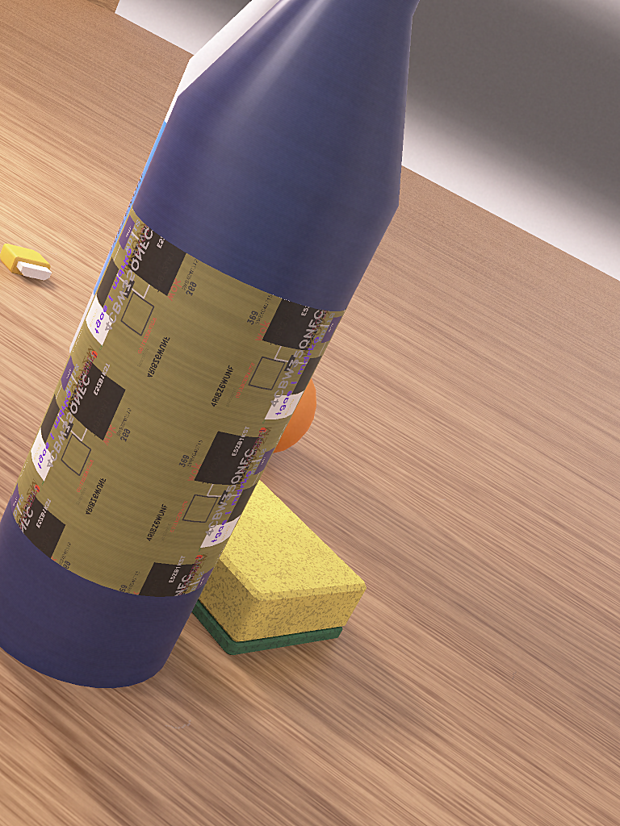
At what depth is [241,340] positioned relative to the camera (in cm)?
28.2

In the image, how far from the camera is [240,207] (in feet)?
0.88

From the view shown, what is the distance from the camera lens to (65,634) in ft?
1.03

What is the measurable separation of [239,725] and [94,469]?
0.11 m

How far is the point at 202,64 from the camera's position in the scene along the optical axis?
51.9cm

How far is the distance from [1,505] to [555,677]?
0.952 feet

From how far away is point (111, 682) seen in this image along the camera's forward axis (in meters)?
0.33

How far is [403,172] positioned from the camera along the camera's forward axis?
446.2 centimetres

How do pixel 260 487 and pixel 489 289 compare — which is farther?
pixel 489 289

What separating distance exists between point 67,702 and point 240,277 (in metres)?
0.15

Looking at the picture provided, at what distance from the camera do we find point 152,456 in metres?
0.29

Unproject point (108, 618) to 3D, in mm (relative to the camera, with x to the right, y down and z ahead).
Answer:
(-66, 67, 314)

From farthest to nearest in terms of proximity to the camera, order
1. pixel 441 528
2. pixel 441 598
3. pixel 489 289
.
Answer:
pixel 489 289 → pixel 441 528 → pixel 441 598

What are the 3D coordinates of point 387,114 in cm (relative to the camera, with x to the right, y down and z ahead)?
(2.3, -8.7, 27.8)

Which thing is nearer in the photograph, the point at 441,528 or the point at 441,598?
the point at 441,598

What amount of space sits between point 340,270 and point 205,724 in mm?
166

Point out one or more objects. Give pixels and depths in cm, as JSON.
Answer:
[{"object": "plug", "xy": [25, 262], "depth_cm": 66.8}]

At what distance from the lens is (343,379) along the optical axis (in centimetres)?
81.5
